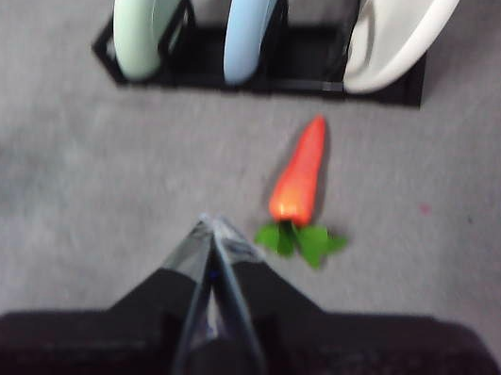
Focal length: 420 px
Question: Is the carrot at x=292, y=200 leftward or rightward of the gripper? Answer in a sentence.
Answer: To reach the carrot at x=292, y=200, the hand has to go right.

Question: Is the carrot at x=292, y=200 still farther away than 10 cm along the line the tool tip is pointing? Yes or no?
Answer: Yes

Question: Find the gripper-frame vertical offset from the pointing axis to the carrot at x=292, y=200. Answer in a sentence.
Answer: For the arm to point straight at the carrot at x=292, y=200, its up/down shift in the gripper frame is 12.1 cm down.

